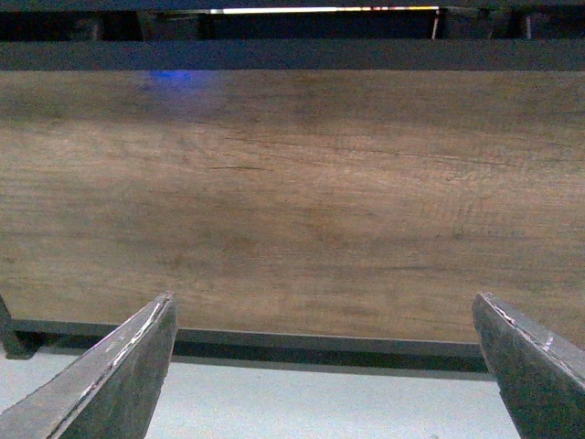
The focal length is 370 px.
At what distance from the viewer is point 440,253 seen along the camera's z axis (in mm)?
486

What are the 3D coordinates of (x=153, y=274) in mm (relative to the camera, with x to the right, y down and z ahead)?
(-209, 76, 543)

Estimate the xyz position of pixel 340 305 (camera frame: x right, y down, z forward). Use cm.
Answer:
(7.3, 12.5, 55.3)

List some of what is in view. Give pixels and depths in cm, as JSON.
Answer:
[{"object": "wood panel", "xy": [292, 202], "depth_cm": 46.4}]

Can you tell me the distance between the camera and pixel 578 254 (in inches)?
18.36

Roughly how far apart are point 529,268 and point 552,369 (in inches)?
19.29

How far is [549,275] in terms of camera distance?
486mm

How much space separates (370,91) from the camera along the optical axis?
389mm

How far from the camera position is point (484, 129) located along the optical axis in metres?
0.400

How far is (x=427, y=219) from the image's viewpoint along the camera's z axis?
46.1 cm

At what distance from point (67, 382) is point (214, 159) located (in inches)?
15.60

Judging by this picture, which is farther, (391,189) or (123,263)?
(123,263)

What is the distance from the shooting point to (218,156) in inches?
17.37

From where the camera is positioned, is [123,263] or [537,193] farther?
[123,263]

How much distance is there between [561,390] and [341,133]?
0.369m

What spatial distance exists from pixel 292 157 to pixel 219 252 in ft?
0.579

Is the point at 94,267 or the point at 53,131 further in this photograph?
the point at 94,267

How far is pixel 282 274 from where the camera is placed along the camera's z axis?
527 mm
